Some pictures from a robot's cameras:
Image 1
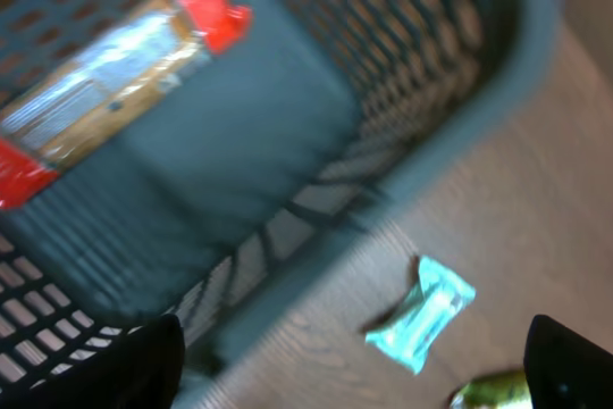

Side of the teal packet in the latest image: right.
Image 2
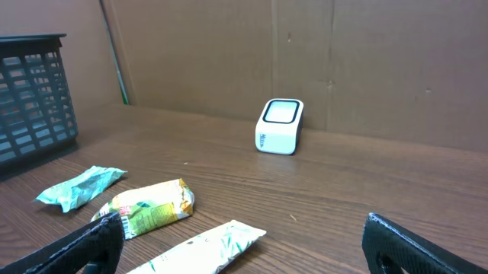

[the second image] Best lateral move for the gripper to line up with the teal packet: left.
